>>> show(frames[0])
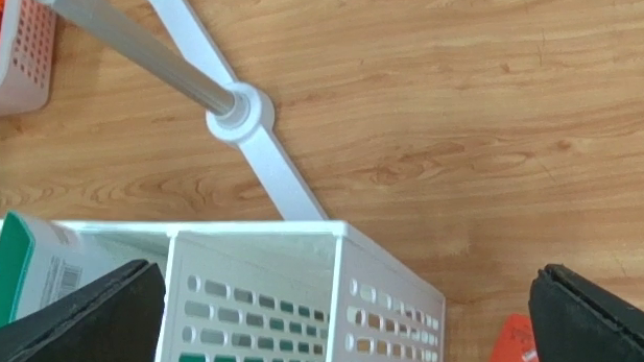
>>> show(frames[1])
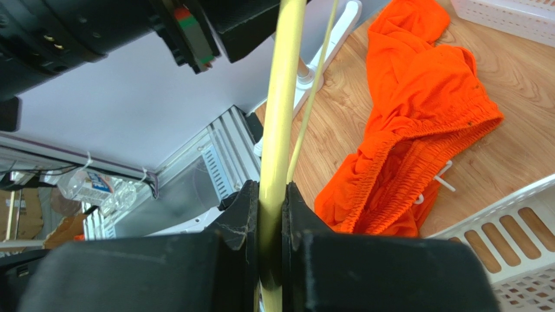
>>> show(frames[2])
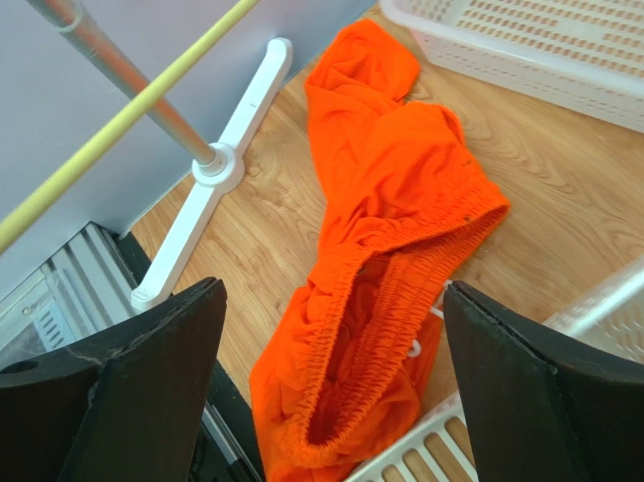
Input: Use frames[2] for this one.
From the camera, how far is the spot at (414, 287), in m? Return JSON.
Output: {"result_m": 0.368}
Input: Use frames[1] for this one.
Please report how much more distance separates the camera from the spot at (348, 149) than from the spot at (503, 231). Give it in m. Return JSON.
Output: {"result_m": 0.138}
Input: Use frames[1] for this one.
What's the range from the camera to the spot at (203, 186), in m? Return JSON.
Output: {"result_m": 0.654}
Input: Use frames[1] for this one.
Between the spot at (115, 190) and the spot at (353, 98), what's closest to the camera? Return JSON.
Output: {"result": "spot at (353, 98)"}
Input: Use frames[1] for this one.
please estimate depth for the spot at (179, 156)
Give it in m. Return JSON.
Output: {"result_m": 0.718}
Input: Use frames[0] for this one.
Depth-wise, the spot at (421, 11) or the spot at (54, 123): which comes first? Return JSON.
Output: {"result": "spot at (421, 11)"}
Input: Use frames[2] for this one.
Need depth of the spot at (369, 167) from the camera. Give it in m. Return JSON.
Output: {"result_m": 0.422}
